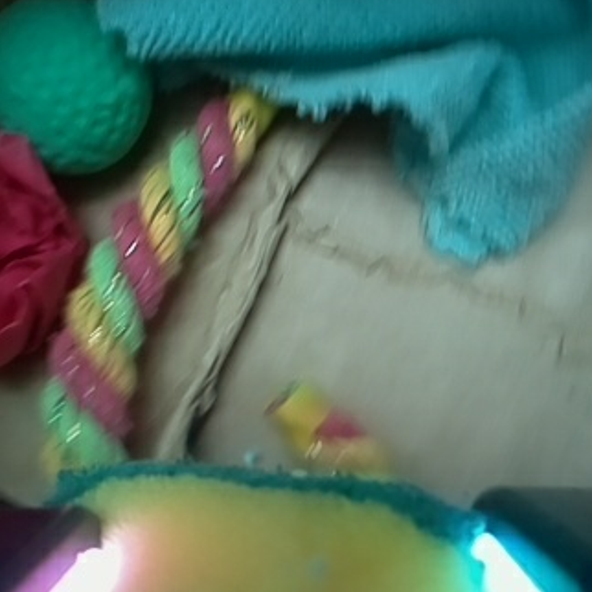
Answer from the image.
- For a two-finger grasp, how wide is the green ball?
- 0.039 m.
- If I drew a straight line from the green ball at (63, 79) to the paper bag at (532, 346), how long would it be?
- 0.122 m.
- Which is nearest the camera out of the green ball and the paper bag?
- The green ball.
